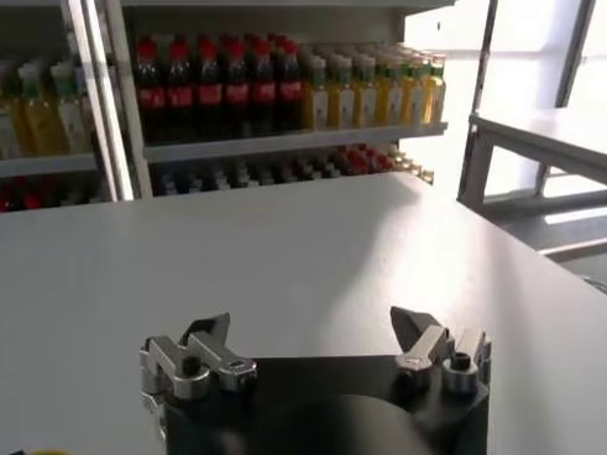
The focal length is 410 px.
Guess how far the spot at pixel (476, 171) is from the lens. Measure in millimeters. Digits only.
1123
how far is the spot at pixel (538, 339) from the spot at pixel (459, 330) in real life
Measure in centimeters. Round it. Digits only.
6
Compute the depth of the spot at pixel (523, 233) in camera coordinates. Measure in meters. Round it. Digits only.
2.12
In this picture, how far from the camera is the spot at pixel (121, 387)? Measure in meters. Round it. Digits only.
0.26
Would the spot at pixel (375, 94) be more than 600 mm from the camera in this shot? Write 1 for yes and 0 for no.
1
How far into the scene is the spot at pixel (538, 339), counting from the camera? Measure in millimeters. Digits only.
304
